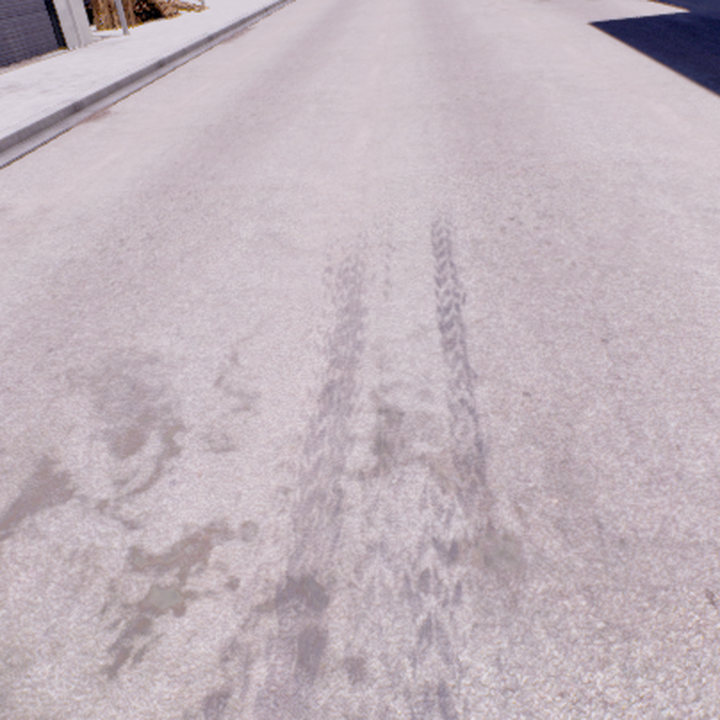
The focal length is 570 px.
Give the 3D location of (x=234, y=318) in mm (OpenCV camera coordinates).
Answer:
(-949, -316, 4162)

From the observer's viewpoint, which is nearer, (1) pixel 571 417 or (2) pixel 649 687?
(2) pixel 649 687

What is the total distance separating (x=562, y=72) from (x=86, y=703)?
10933 millimetres

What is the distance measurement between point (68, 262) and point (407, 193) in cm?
344

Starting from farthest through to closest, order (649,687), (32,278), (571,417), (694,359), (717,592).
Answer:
1. (32,278)
2. (694,359)
3. (571,417)
4. (717,592)
5. (649,687)

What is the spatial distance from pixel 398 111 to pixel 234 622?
8.24 meters

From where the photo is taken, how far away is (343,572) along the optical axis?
2.42 m

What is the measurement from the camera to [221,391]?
346 centimetres

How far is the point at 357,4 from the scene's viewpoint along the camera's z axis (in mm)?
25463

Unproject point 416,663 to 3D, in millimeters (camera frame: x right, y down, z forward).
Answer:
(192, 1100, 2117)

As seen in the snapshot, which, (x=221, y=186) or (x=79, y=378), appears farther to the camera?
(x=221, y=186)

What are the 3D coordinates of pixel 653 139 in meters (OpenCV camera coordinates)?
(3.21, -2.46, 6.68)

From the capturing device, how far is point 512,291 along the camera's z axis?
421 cm

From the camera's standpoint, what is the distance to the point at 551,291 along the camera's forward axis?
4178mm

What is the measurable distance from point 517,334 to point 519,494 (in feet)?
4.39

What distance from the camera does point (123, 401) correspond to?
3430 millimetres

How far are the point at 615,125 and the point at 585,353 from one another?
493 centimetres

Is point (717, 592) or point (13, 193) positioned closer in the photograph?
point (717, 592)

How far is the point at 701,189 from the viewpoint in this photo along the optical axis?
5437mm

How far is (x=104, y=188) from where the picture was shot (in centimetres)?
698

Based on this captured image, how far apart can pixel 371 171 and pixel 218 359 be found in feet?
12.3

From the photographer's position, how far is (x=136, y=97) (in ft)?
39.6

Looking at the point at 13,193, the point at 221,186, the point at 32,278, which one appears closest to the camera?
the point at 32,278
